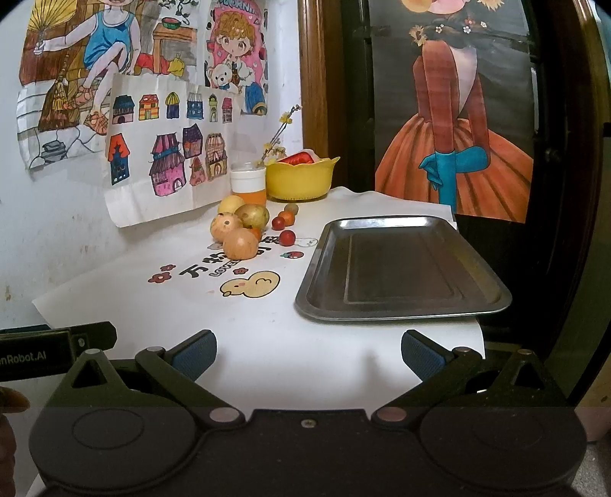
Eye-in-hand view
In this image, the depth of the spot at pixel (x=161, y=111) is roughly 40 centimeters.
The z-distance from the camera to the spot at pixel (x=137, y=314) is 25 centimeters.
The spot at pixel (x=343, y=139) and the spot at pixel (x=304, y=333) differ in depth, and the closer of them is the spot at pixel (x=304, y=333).
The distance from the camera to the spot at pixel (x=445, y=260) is 34 centimeters.
